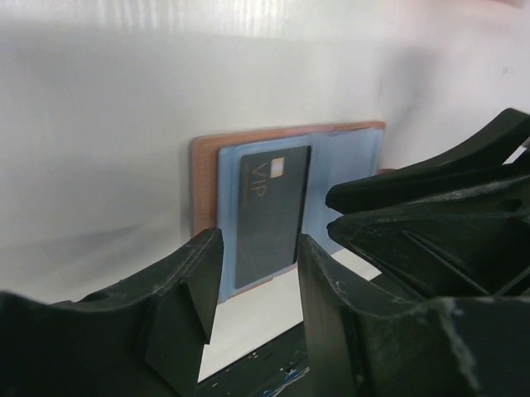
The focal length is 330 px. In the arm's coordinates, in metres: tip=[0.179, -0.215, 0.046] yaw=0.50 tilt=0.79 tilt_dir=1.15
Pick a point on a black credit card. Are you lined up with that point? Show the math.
Black credit card: at (273, 177)
Going straight down, the gripper lands at: (222, 211)
Offset right in the picture ≈ 0.035 m
Offset up in the picture ≈ 0.010 m
Picture right, in the arm's axes = (cos(yaw), sin(yaw)) = (cos(0.50), sin(0.50)) = (0.878, 0.479)
Picture up, in the arm's axes = (-sin(yaw), cos(yaw)) = (-0.479, 0.878)
Move = offset right × picture right + offset up × picture up = 0.035 × (0.878, 0.479) + 0.010 × (-0.479, 0.878) = (0.026, 0.026) m
Goal = tip + move = (0.179, -0.215) + (0.026, 0.026) = (0.205, -0.189) m
Length of the move = √(0.026² + 0.026²) = 0.037 m
Lined up (within 0.02 m)? 0.037 ≥ 0.02, so no
